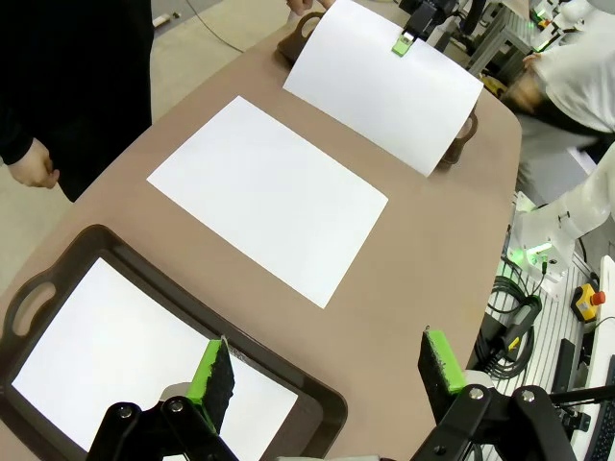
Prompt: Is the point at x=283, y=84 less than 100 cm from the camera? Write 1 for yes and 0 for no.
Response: 1

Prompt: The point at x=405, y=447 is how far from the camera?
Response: I'd say 40.1 cm.

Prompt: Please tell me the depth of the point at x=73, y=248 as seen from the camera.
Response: It's 35.6 cm away.

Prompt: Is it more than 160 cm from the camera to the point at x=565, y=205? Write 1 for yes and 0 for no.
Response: 0

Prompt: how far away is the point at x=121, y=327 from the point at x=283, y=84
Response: I'd say 46.6 cm.

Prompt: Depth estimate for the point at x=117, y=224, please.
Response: That's 40.7 cm.

